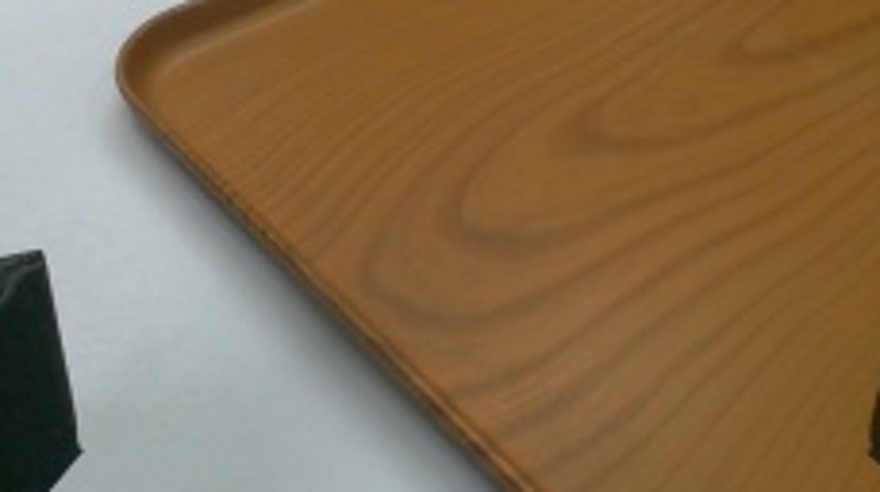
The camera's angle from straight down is 43 deg.
